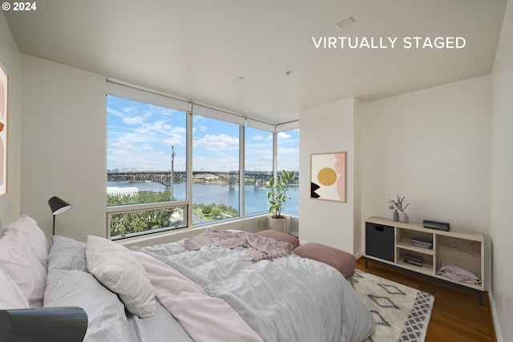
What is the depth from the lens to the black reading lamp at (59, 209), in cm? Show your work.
Edges: (71, 204), (52, 235)
Physical size across the line of sight ≈ 31.9 cm
Size in pixels = √((71 - 52)² + (235 - 204)²) = 36 px
Focal length ≈ 220 px
Distance from the camera = focal length × physical size / size in pixels = 220 × 31.9 / 36 = 194.9 cm
